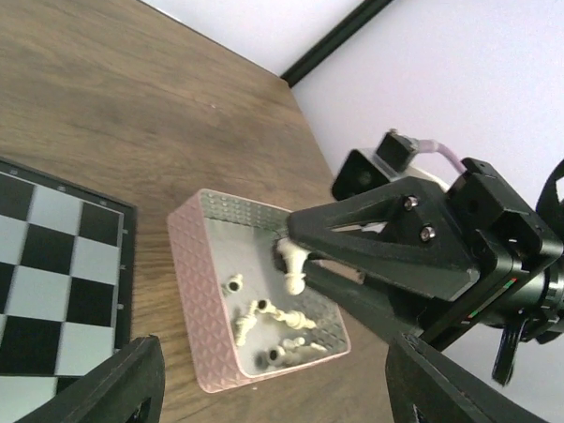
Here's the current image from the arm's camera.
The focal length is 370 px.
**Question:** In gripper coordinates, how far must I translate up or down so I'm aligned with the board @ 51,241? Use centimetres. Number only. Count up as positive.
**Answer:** -4.3

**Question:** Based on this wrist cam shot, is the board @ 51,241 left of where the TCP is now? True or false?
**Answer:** True

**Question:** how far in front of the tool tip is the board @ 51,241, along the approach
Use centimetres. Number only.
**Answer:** 14.7

